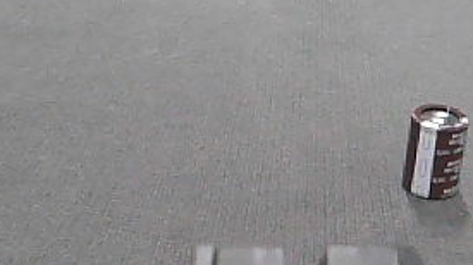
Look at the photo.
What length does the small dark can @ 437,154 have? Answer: Roughly 4.8 cm at its longest.
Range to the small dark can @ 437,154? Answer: That's 43.2 cm.
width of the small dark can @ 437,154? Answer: Maybe 2.9 cm.
